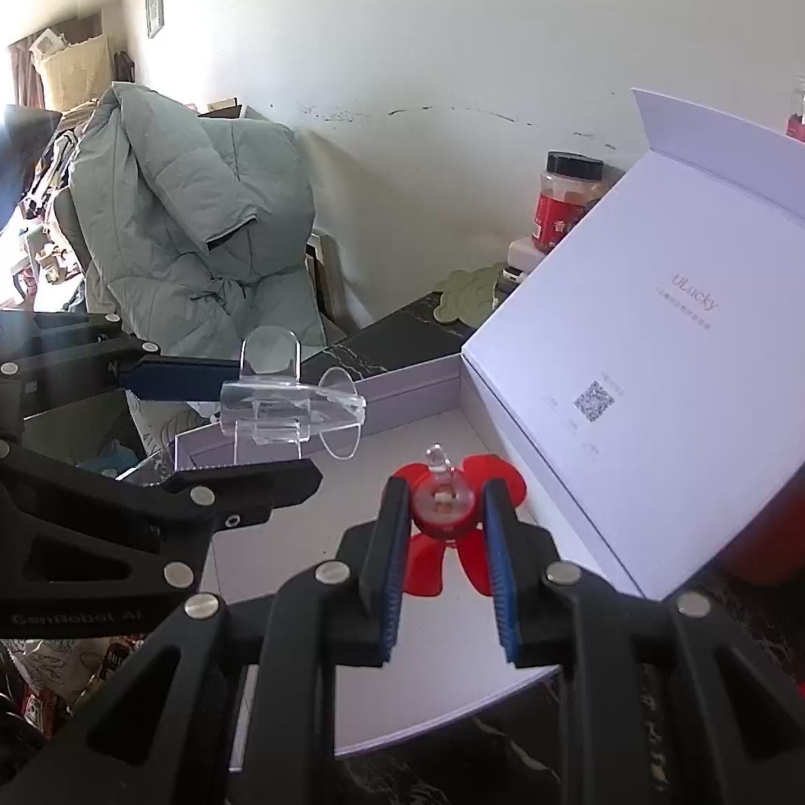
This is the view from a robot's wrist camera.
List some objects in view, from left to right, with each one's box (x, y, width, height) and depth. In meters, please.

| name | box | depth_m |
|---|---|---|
| grey jacket | [71, 82, 253, 277] | 0.614 |
| clear plastic jar | [532, 151, 75, 101] | 0.384 |

